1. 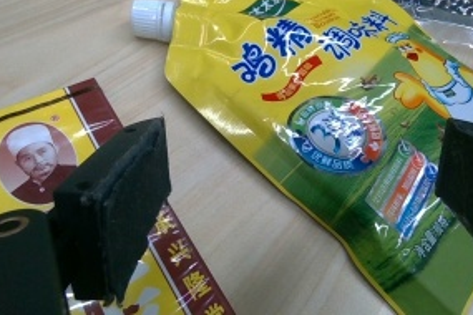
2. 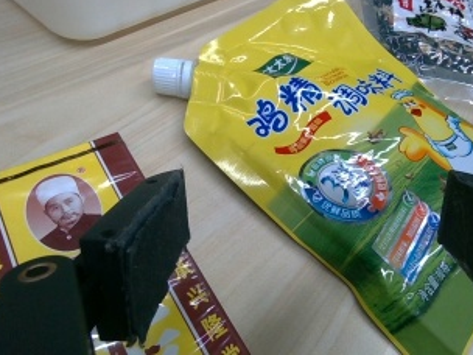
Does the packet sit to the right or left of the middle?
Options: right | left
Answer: right
